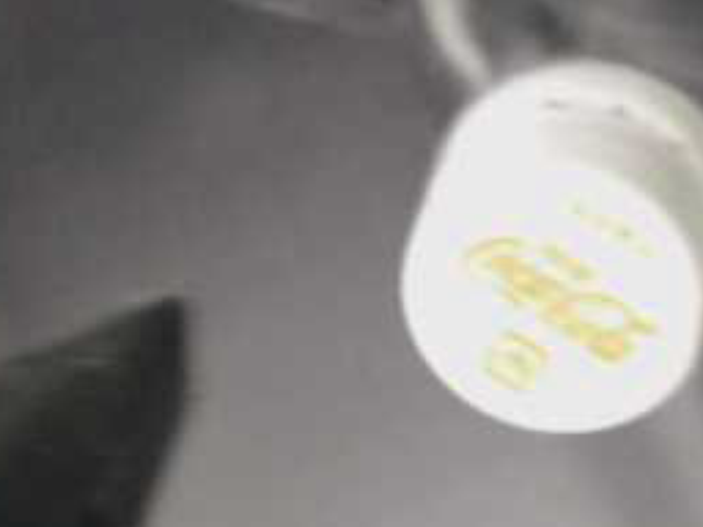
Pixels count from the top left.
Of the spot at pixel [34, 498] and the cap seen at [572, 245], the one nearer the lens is the spot at pixel [34, 498].
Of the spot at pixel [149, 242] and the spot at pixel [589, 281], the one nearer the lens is the spot at pixel [589, 281].
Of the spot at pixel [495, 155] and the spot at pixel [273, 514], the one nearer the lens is the spot at pixel [495, 155].
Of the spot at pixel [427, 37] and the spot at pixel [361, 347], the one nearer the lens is the spot at pixel [427, 37].
